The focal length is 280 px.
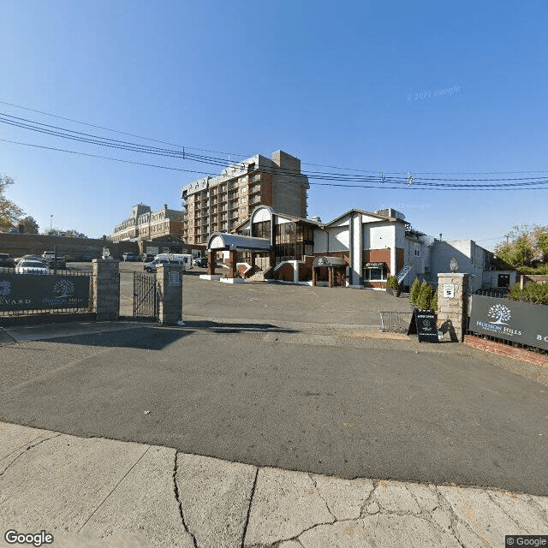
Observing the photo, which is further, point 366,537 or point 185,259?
point 185,259

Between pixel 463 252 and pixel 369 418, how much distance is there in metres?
42.7

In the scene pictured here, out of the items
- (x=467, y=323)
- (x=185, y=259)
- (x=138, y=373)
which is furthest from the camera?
(x=185, y=259)

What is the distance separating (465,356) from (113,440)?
8902 millimetres

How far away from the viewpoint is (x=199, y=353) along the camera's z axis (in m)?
7.46

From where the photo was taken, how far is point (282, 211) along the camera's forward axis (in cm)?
7125

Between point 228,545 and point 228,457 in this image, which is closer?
point 228,545

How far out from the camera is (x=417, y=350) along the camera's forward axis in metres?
8.55

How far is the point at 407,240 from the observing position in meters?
34.5

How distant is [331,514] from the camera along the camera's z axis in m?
2.62

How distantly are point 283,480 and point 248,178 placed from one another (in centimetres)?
7409

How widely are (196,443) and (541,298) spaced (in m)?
9.90

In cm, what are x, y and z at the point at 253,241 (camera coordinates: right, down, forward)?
(-275, -439, 3772)

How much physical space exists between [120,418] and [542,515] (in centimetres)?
514

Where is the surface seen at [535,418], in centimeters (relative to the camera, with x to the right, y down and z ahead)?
(434, 239, 458)

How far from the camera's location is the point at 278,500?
277cm

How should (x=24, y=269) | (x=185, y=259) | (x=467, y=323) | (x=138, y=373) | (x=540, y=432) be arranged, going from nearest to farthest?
(x=540, y=432), (x=138, y=373), (x=467, y=323), (x=24, y=269), (x=185, y=259)

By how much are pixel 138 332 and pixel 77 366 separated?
326 centimetres

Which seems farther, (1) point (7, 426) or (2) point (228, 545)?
(1) point (7, 426)

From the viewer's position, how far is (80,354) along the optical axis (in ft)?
22.9

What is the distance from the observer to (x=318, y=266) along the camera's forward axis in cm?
3406

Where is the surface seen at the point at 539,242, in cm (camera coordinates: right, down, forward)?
(4112, -483, 4272)

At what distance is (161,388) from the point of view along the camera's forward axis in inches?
206
